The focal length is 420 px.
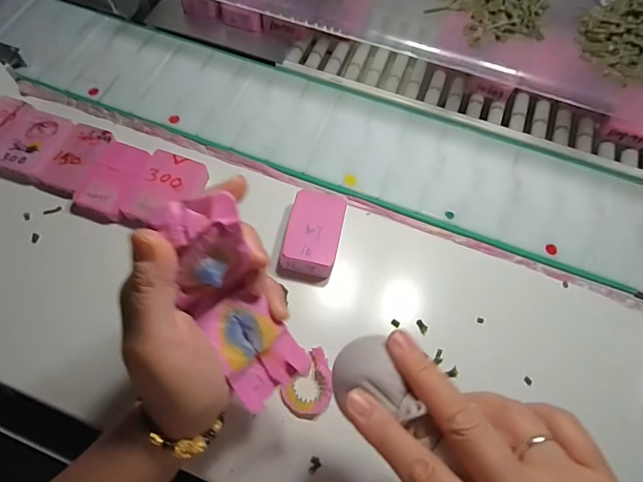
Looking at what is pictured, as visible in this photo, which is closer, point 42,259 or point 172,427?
point 172,427

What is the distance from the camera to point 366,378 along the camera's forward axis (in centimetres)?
21.1

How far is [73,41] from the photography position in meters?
0.455

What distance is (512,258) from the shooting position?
390mm

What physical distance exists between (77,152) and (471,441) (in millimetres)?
400

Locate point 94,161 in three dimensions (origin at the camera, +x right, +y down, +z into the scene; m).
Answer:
(-0.214, -0.075, 0.384)

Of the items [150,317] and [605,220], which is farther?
[605,220]

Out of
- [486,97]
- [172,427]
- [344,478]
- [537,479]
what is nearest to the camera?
[537,479]

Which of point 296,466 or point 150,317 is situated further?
point 296,466

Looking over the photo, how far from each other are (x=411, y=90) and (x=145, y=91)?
0.288m

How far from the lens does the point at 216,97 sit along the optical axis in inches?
17.01

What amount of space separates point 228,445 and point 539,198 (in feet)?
1.144

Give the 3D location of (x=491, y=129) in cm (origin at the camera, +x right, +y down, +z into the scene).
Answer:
(17.8, -11.7, 44.6)

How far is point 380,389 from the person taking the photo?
8.30 inches

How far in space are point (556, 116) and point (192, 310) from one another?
0.437 meters

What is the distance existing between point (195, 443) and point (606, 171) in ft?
1.456

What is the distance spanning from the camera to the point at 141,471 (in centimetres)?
23.1

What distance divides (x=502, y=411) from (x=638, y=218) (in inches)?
11.90

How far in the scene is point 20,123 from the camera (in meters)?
0.392

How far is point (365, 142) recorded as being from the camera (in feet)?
1.381

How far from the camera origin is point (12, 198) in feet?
1.243

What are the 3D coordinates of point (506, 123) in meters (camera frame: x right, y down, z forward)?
(0.199, -0.127, 0.458)

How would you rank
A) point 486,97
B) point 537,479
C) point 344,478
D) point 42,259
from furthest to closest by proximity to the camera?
point 486,97, point 42,259, point 344,478, point 537,479
